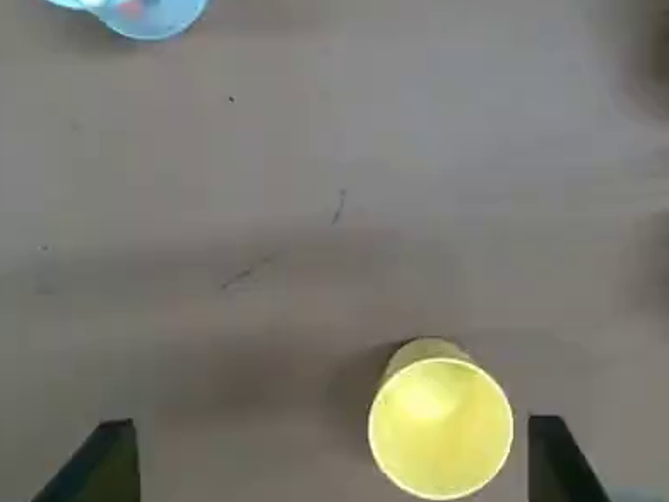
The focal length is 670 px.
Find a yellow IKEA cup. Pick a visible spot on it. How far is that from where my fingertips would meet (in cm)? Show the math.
Where the fingertips would meet: pixel (338, 420), depth ≈ 15.6 cm
Yellow IKEA cup: pixel (440, 422), depth ≈ 39.6 cm
Ahead = object depth − fingertip depth = 39.6 − 15.6 = 24.0 cm
Right of the fingertips ≈ 4.8 cm
Down from the fingertips ≈ 8.5 cm
Straight-line distance = √(ahead² + right² + down²) = √(24.0² + 4.8² + 8.5²) = 25.9 cm
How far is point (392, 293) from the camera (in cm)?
42.6
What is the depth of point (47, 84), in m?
0.42
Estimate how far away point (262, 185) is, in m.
0.42
